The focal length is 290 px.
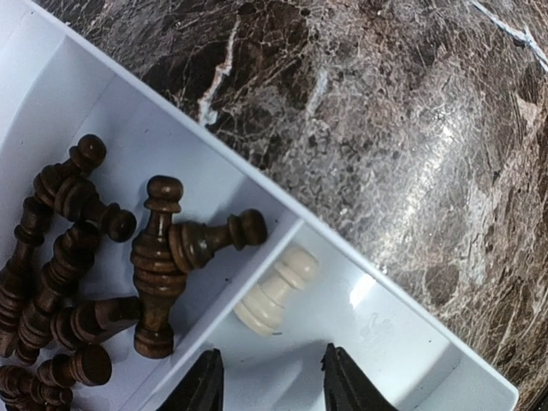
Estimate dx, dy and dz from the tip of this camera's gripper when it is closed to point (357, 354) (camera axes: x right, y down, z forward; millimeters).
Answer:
(31, 0, 2)

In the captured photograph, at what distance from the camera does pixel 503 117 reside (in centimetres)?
8.8

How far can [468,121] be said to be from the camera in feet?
0.29

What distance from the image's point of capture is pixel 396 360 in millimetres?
94

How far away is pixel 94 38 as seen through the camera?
90 mm

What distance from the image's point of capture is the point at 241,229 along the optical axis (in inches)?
3.31

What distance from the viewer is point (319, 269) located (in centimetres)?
9.2

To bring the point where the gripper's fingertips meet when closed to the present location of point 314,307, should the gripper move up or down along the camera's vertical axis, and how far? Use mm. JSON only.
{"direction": "up", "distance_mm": 20}

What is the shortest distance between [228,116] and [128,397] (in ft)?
0.40

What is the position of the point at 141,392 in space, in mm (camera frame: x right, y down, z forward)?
(-51, 75, 95)

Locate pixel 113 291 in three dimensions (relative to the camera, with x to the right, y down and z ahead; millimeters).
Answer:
(-56, 31, 94)

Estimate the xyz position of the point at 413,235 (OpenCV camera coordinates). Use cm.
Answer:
(5.1, 1.0, 9.3)

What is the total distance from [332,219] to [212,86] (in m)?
0.06

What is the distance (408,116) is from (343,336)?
80 millimetres

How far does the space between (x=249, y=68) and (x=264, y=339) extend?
91 millimetres

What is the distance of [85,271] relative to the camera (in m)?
0.09

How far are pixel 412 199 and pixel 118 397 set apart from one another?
143 mm

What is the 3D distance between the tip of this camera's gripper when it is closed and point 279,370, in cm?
0.7

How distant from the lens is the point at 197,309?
3.70 inches

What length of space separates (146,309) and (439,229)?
0.335 ft

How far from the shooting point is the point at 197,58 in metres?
0.09

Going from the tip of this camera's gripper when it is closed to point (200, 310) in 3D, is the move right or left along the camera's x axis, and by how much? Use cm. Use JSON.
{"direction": "left", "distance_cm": 2.5}
